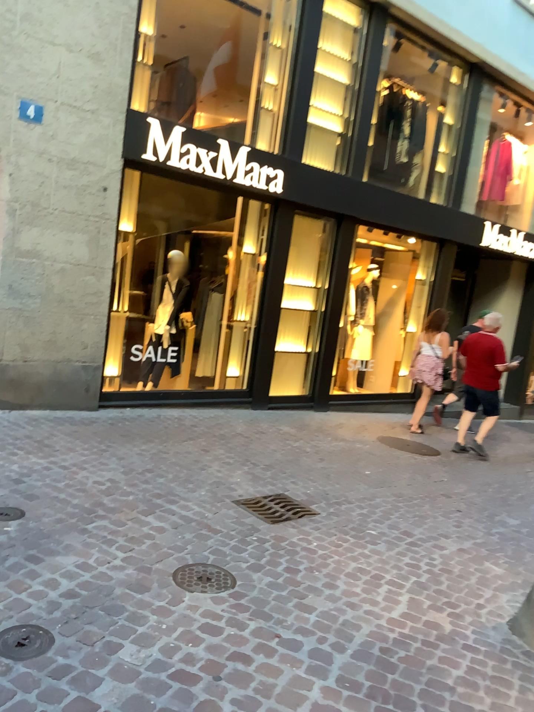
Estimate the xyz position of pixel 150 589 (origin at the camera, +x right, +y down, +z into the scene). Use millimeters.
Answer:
(-501, 1044, 2559)

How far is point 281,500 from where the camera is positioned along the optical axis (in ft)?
13.4

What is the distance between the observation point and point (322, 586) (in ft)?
9.35

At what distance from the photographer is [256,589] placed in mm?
2717

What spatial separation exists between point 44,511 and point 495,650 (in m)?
2.29

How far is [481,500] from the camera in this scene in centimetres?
472

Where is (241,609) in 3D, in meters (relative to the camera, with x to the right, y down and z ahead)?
(-0.10, 1.11, 2.52)

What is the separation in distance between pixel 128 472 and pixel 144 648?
2.00 metres

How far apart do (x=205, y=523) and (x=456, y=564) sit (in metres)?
1.46

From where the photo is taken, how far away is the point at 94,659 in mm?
2027

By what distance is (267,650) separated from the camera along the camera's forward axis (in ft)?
7.26

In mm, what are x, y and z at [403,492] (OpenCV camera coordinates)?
(1074, 1128, 4629)

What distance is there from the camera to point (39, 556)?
269 cm

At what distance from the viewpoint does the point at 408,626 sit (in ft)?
8.44

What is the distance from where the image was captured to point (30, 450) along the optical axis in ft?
13.5
